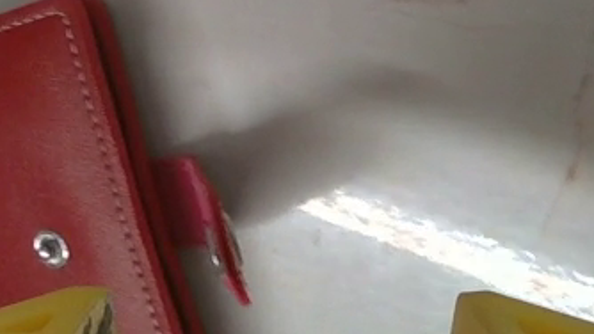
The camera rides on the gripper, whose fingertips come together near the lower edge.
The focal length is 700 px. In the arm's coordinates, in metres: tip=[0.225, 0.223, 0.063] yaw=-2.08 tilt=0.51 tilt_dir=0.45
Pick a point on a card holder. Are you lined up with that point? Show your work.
Card holder: at (20, 196)
Spot straight below the gripper: (391, 196)
Offset right in the picture ≈ -0.079 m
Offset up in the picture ≈ -0.006 m
Picture right, in the arm's axes = (cos(yaw), sin(yaw)) = (cos(-2.08), sin(-2.08)) = (-0.487, -0.873)
Picture up, in the arm's axes = (-sin(yaw), cos(yaw)) = (0.873, -0.487)
Move = offset right × picture right + offset up × picture up = -0.079 × (-0.487, -0.873) + (-0.006) × (0.873, -0.487) = (0.033, 0.072) m
Target = tip + move = (0.225, 0.223) + (0.033, 0.072) = (0.258, 0.295) m
Distance to move = √(0.033² + 0.072²) = 0.079 m
Lined up (within 0.02 m)? 0.079 ≥ 0.02, so no
